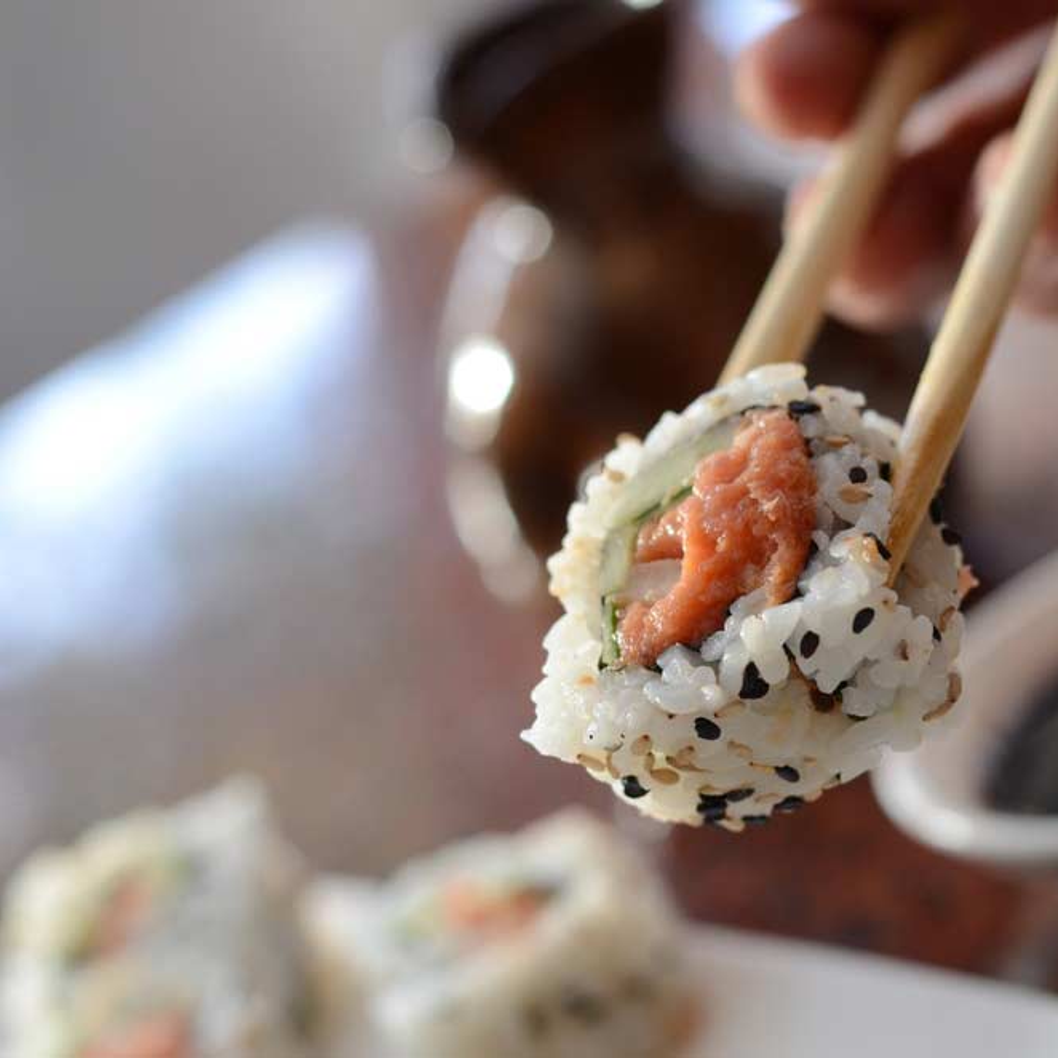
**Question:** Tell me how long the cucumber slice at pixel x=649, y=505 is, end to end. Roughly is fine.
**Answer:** 0.03 m

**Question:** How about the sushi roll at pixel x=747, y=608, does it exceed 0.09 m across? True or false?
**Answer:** False

